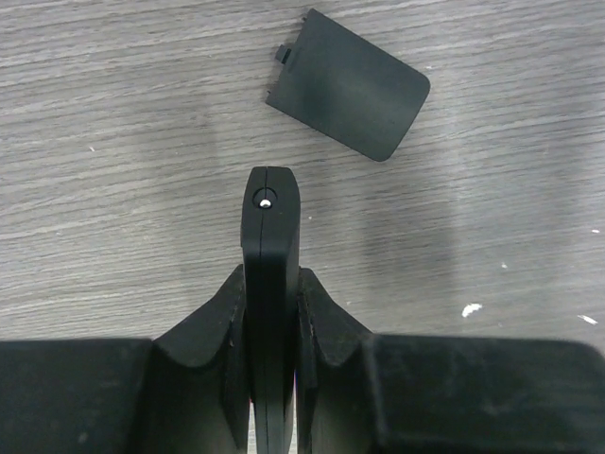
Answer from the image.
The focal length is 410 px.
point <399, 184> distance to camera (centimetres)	18
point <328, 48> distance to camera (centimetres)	16
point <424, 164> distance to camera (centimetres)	18
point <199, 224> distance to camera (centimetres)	18
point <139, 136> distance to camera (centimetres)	16
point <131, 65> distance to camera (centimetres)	15
